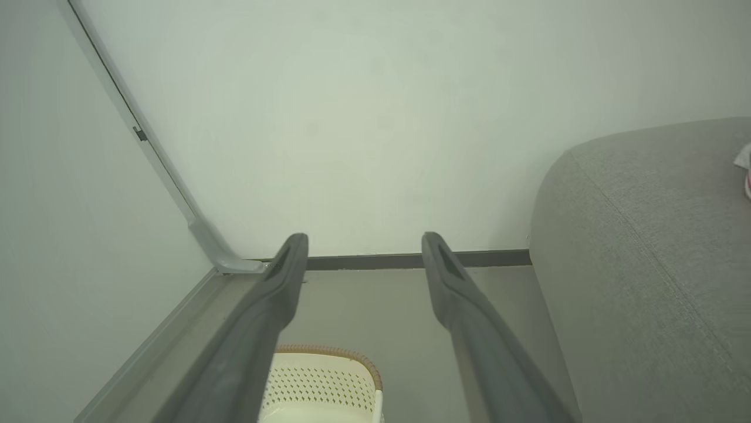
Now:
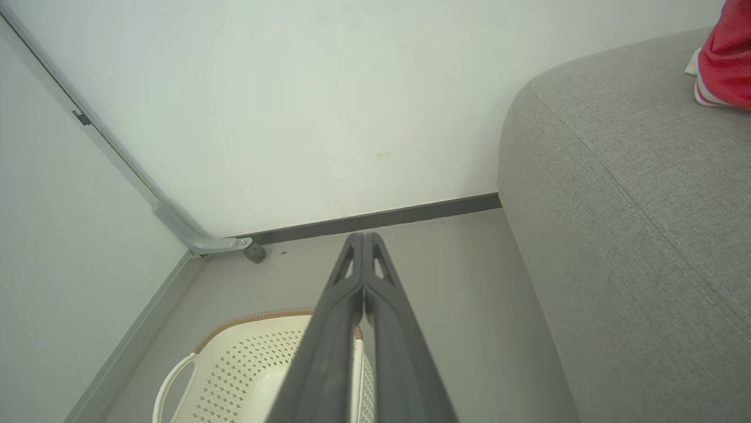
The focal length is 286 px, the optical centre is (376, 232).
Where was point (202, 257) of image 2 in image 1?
[224, 275]
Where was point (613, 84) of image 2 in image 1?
[659, 166]
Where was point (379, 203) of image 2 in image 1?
[405, 245]
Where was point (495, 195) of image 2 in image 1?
[525, 252]
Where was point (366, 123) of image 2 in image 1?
[404, 169]
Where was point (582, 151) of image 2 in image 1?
[627, 231]
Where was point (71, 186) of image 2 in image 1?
[118, 195]
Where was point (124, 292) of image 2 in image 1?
[147, 301]
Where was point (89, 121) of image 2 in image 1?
[146, 137]
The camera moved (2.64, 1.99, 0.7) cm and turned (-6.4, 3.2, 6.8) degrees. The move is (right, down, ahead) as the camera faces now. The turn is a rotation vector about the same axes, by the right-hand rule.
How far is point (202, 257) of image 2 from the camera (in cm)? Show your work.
In image 1: (224, 275)
Lens distortion: small
Corrected for the turn = (224, 275) rotated by (6.4, -3.2, -6.8) degrees = (210, 263)
Disparity in x = 210 − 202 = 8 px, too small to triangulate
Depth by eye ≈ 90.1 cm
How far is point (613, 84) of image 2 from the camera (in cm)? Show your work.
In image 1: (659, 166)
Lens distortion: too large to triangulate
Depth by eye ≈ 31.2 cm
